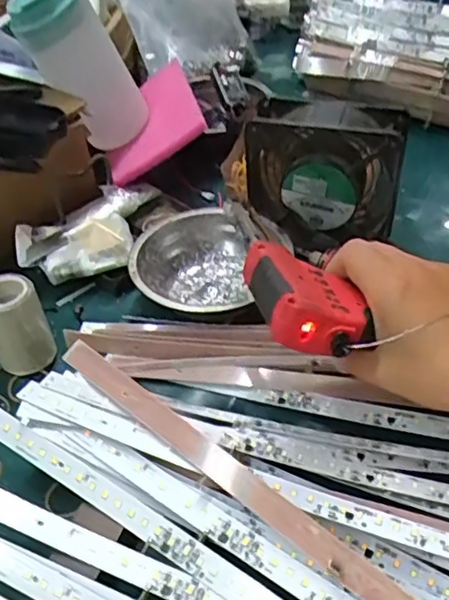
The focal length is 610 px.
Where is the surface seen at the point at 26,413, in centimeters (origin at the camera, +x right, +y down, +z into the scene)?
(-12.5, 7.2, 38.2)

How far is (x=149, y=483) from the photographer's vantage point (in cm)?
35.7

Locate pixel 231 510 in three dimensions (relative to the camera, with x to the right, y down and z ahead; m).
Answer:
(0.004, 0.123, 0.346)

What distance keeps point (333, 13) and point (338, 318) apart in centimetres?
64.6

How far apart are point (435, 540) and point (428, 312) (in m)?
0.13

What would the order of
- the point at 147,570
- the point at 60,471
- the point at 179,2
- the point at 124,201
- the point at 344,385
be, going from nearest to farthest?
the point at 147,570, the point at 60,471, the point at 344,385, the point at 124,201, the point at 179,2

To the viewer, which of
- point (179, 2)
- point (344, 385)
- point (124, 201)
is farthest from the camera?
point (179, 2)

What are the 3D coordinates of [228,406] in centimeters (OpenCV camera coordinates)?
(0.3, 7.8, 43.8)

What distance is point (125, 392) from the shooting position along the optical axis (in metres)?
0.39

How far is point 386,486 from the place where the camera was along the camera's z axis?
35.4cm

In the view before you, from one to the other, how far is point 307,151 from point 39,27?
267 millimetres

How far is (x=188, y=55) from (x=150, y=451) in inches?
23.00

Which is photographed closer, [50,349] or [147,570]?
[147,570]

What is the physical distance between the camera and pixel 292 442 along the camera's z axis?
382mm

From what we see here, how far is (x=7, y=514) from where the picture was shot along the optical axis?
1.124 feet

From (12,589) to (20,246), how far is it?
0.993 ft

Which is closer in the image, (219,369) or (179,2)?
(219,369)

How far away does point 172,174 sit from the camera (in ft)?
2.17

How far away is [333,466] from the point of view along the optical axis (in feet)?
1.20

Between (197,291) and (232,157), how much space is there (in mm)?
144

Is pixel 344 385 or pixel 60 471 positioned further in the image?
pixel 344 385

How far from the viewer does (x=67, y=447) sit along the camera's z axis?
0.37 m

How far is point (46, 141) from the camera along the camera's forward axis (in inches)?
20.68
